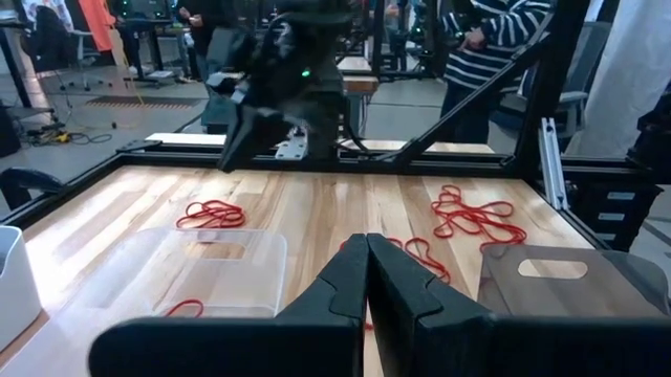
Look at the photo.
How far does point (623, 79) lie from the point of view of this shot in millimetres? Number only.
Answer:
2155
How far does point (431, 202) lie from the point of view of this shot in millimetres? Number only.
Answer:
519
How far does point (176, 109) lie from the point of view of this shot in millimetres? Number only.
Answer:
4154
